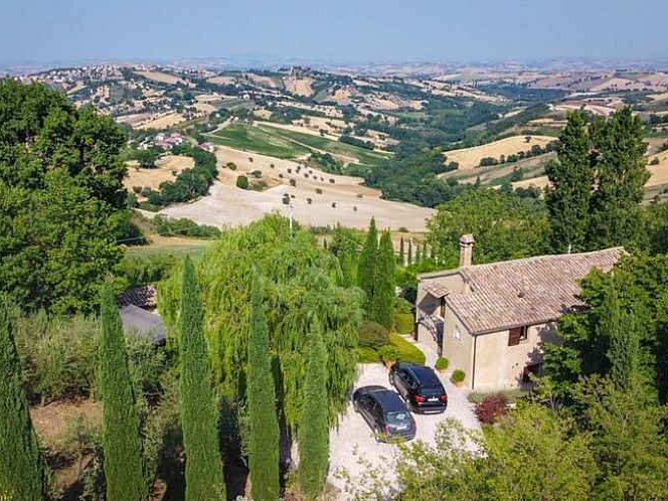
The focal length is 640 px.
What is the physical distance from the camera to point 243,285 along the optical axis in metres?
19.3

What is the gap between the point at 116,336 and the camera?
1333cm

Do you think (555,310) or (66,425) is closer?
(66,425)

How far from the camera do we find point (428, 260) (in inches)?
1514

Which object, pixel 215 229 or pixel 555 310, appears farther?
pixel 215 229

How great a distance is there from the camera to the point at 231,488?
17.8 m

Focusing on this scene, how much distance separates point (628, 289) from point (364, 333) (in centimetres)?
1151

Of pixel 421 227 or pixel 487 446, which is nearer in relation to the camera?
pixel 487 446

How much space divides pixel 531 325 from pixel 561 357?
4783 millimetres

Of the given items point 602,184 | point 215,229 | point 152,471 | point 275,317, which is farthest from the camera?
point 215,229

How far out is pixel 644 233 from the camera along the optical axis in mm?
34447

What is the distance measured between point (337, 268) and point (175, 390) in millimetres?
6730

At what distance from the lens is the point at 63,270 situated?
2431 cm

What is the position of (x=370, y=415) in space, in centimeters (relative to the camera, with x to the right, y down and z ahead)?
(126, 569, 2189)

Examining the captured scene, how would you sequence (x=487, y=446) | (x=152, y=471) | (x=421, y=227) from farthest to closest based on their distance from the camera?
(x=421, y=227)
(x=152, y=471)
(x=487, y=446)

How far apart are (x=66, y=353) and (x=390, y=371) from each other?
12.2 meters

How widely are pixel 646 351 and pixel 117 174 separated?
92.4ft

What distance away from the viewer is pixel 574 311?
24549 millimetres

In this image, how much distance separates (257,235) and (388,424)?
7.54 m

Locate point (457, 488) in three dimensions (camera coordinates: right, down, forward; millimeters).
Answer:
(2455, 4741, 12672)

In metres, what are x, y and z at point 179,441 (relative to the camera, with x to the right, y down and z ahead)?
(-4.19, 5.18, 17.29)

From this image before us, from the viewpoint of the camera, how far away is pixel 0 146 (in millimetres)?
34683

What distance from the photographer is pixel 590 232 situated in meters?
33.8
